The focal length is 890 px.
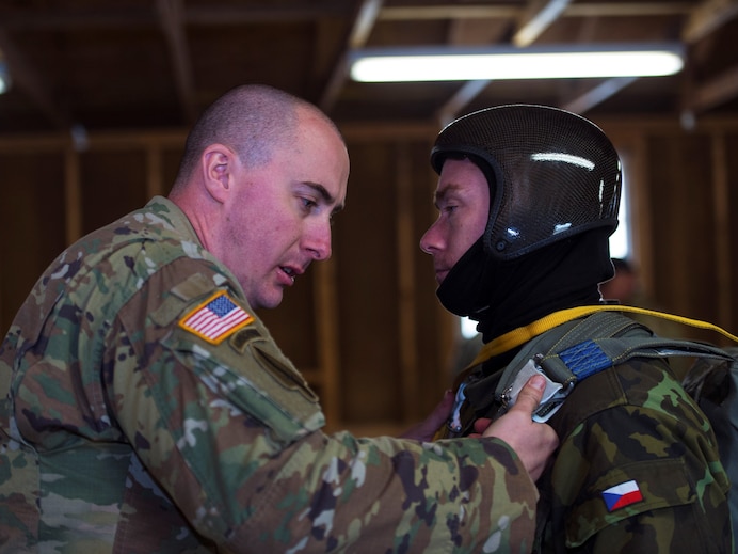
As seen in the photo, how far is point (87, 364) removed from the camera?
1538 mm

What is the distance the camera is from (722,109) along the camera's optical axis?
9.76m

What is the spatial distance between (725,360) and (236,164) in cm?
111

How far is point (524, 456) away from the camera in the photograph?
1.61m

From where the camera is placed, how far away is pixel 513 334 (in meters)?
2.02

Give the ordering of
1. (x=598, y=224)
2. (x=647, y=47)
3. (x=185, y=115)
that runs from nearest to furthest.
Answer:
1. (x=598, y=224)
2. (x=647, y=47)
3. (x=185, y=115)

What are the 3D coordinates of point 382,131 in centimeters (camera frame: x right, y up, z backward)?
(14, 148, -910)

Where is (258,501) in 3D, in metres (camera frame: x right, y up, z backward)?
(-0.17, -0.35, -1.38)

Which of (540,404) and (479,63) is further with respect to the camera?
(479,63)

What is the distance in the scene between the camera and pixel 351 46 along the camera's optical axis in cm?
633

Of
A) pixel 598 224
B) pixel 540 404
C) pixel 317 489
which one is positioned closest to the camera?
pixel 317 489

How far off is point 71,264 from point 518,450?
90 centimetres

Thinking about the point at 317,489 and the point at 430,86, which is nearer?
the point at 317,489

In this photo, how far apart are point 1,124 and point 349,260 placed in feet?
12.8

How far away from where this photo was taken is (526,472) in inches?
61.8

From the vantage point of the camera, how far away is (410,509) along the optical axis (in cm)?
146

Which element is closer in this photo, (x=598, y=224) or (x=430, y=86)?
(x=598, y=224)

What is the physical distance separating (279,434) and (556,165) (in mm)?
986

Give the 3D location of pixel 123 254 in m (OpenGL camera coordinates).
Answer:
(-0.44, 0.04, -1.61)

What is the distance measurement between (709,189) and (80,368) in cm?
896

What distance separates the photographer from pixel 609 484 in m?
1.61

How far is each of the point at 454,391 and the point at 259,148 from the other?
0.86 meters

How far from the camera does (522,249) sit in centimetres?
200
